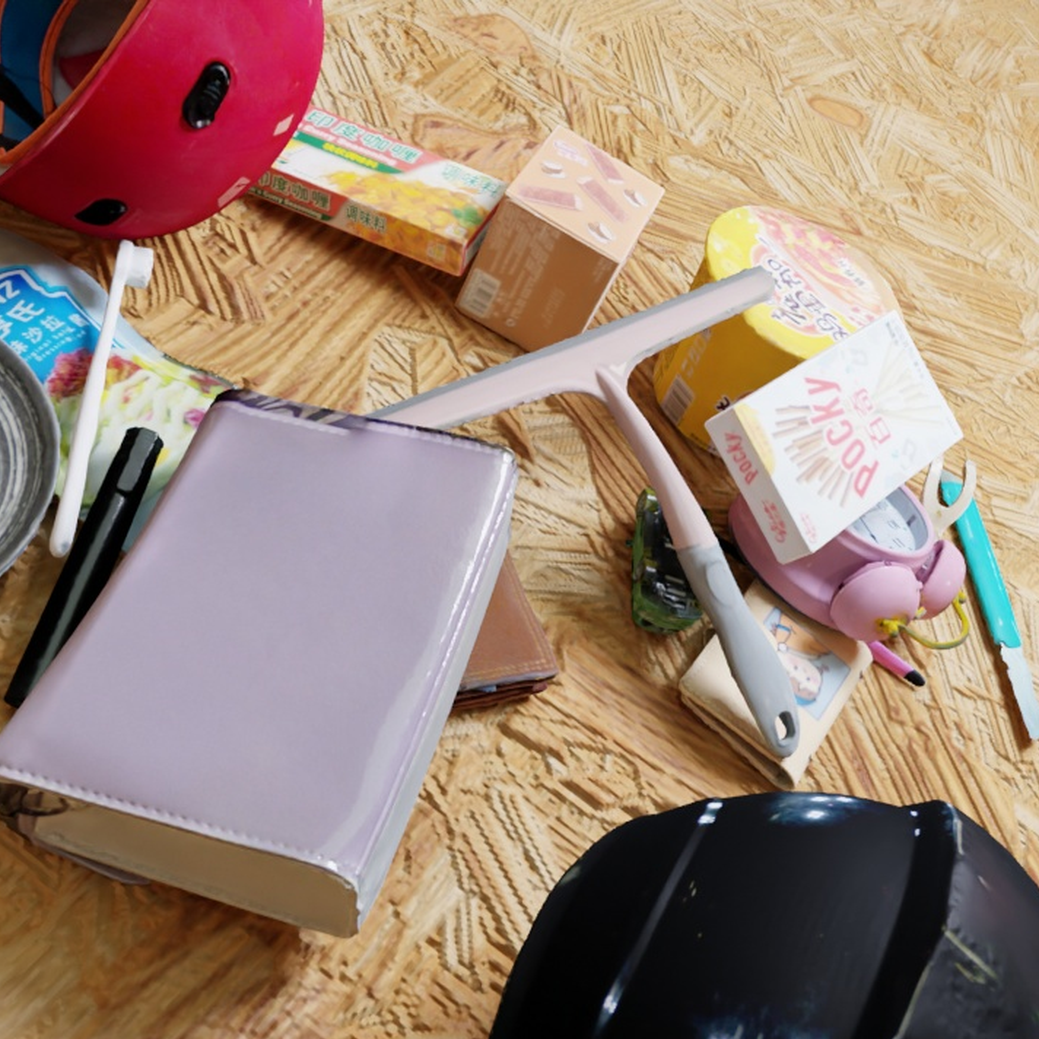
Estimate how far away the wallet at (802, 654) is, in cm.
73.1
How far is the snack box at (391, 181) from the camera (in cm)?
80.0
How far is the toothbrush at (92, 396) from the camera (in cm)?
60.3
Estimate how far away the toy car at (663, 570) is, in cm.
73.5
